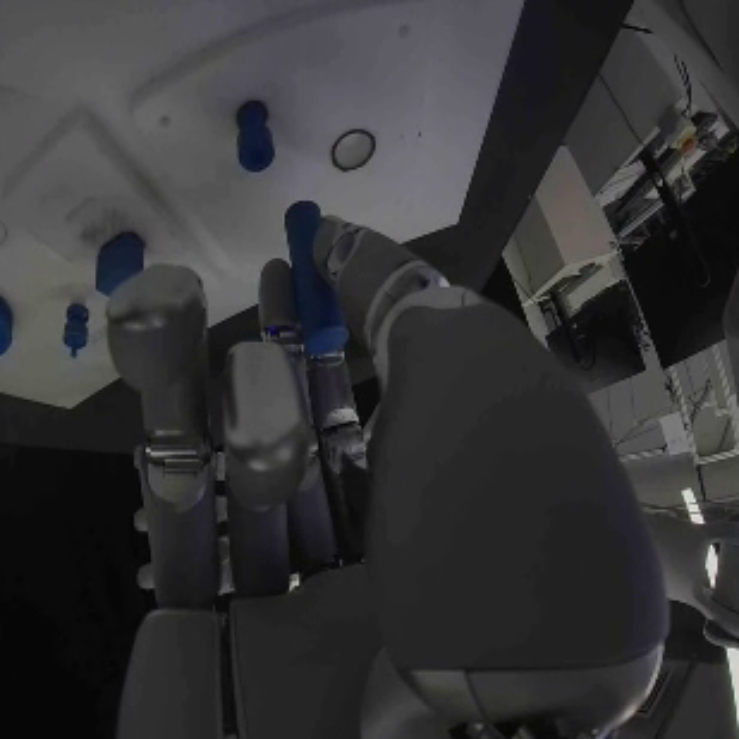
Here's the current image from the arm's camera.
- How far does the camera sit from the spot at pixel column 431, row 206?
(A) 3.9 inches
(B) 1.8 inches
(C) 8.5 inches
- (C) 8.5 inches
- Tell me the distance from the viewpoint to the spot at pixel column 269, row 77.
(A) 7.3 inches
(B) 3.8 inches
- (B) 3.8 inches
- Does the camera see the spot at pixel column 568, row 355 from a shorter distance than the spot at pixel column 414, row 39?
(A) Yes
(B) No
- (B) No
- Find the distance between the spot at pixel column 484, row 264 and the camera.
(A) 14.0 inches
(B) 25.3 inches
- (A) 14.0 inches
- distance camera the spot at pixel column 634, row 161
(A) 15.7 inches
(B) 26.2 inches
- (B) 26.2 inches
- What's the distance to the spot at pixel column 651, row 292 from the camera position?
(A) 52.1 inches
(B) 84.1 inches
(C) 135.8 inches
(D) 32.2 inches
- (D) 32.2 inches
